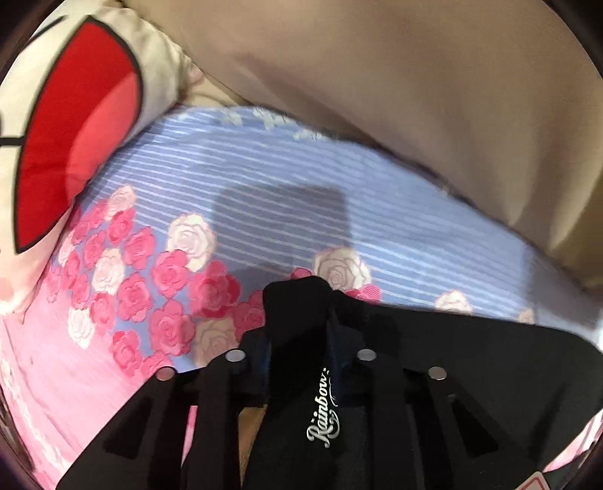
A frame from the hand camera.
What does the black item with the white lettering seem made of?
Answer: Soft fabric
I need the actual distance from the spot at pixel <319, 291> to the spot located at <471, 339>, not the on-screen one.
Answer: 12.0cm
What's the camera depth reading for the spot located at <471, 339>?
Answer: 12.7cm
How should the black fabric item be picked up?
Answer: Pinch a raised fold of the cloth gently and lift it slowly, without gripping the bedding beneath.
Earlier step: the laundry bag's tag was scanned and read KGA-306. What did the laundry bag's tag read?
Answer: KGA-306
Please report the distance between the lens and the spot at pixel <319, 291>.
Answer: 13.3cm
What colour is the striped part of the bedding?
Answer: The striped part is blue with pale lines.
